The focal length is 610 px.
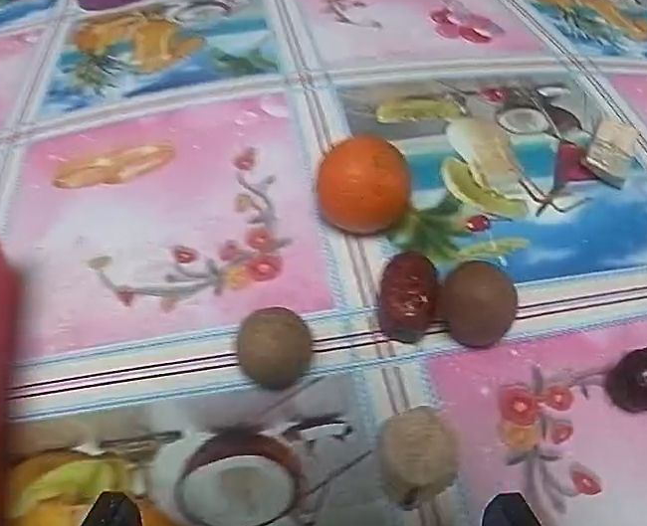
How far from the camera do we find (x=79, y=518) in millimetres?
148

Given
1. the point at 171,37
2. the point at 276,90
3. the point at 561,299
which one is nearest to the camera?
the point at 561,299

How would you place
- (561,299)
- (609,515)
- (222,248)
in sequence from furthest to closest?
(222,248), (561,299), (609,515)

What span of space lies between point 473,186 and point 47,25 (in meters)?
0.312

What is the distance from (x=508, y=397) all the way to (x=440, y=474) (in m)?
0.040

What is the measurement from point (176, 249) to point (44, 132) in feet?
0.386

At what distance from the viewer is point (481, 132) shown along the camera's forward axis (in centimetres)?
25.9

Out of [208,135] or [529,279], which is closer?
[529,279]

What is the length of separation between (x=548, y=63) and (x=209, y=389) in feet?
0.809

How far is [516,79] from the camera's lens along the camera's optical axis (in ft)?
0.947

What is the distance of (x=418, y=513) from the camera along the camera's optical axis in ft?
0.487

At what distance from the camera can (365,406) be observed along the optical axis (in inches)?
6.75

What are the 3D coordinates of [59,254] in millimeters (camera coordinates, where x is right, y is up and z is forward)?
(-100, 5, 218)

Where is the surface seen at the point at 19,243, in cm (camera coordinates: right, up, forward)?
(-12.1, 1.1, 22.4)

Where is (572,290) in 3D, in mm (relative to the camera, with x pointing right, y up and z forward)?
(85, -8, 199)

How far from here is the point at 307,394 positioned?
0.174 meters

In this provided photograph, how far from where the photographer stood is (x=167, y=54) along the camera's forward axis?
1.047 ft

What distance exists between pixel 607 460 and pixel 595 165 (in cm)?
12.6

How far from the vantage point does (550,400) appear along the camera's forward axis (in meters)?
0.170

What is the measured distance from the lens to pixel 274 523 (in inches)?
5.83

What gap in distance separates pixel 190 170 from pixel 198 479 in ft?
0.437

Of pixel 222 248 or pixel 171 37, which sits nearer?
pixel 222 248
